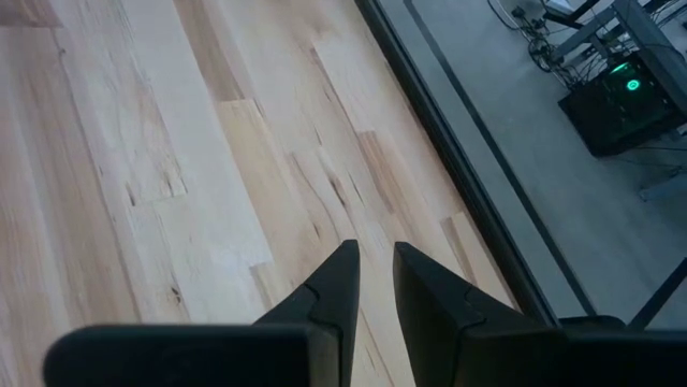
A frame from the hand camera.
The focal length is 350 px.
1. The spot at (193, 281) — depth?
24.7 centimeters
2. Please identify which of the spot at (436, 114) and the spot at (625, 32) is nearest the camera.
the spot at (436, 114)
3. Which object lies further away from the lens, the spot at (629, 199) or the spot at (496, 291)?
the spot at (629, 199)
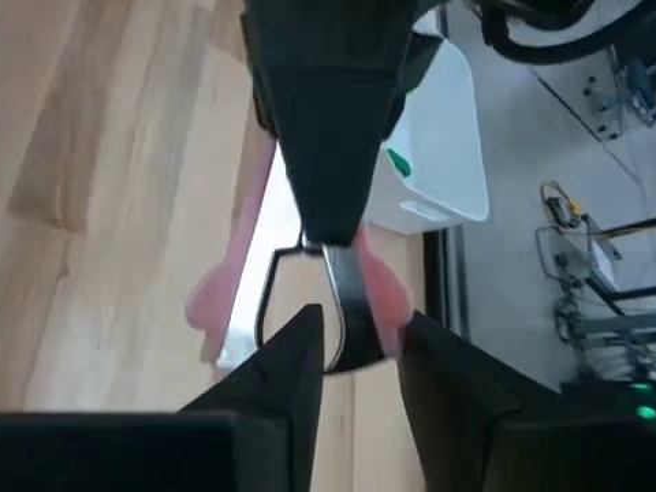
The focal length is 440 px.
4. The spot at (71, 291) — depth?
24.3 centimeters
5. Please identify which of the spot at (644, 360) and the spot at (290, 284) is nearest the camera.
the spot at (290, 284)
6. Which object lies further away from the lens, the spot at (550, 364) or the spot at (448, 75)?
the spot at (550, 364)
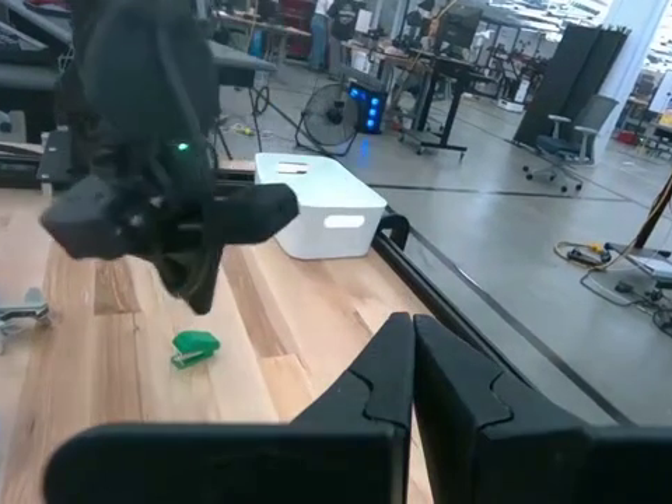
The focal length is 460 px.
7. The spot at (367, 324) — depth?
50.7 centimeters
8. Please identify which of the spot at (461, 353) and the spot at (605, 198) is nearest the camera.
the spot at (461, 353)
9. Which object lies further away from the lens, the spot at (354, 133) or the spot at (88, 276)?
the spot at (354, 133)
